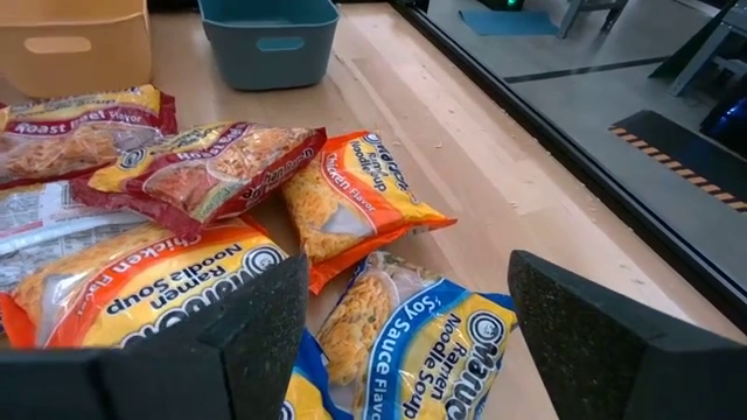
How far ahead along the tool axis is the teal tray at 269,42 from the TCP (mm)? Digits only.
322

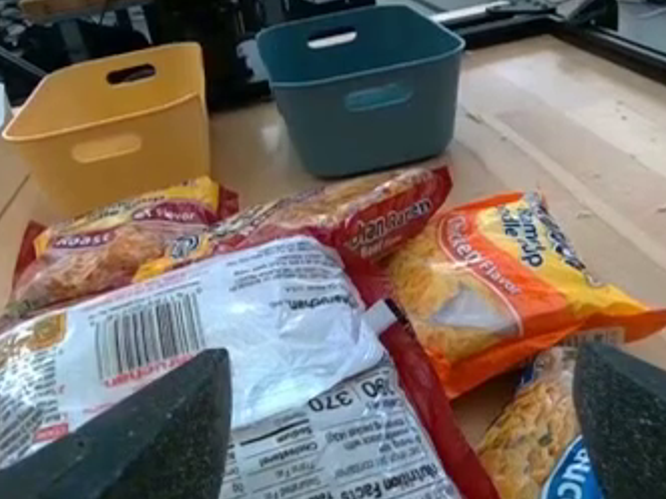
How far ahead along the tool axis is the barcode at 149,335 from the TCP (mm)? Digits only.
67

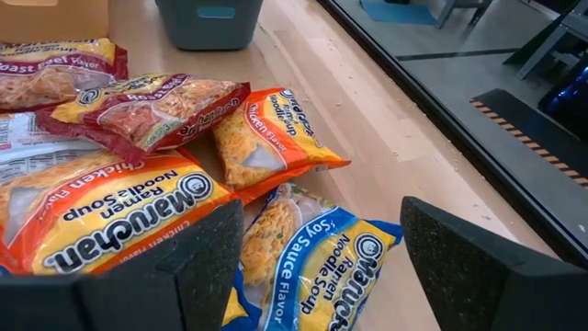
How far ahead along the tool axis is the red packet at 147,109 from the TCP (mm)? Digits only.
131

